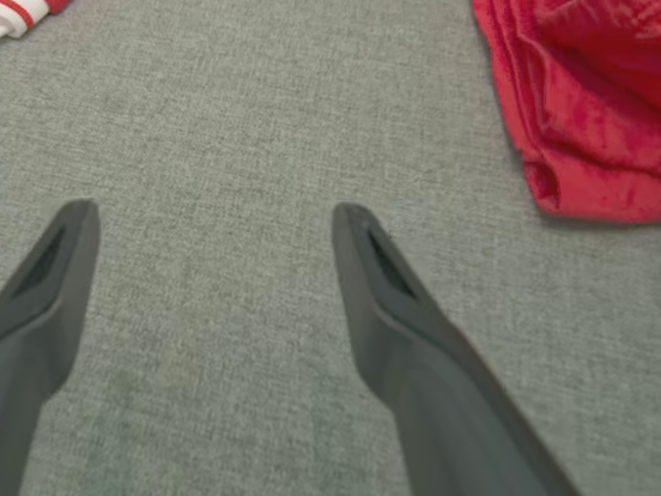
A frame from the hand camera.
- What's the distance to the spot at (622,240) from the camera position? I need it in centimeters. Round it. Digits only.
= 18
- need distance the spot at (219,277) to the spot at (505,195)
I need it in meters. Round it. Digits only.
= 0.08
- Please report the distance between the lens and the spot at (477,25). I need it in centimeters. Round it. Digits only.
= 22
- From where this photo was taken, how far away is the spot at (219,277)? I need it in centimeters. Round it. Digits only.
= 15
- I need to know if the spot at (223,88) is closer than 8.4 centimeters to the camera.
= no
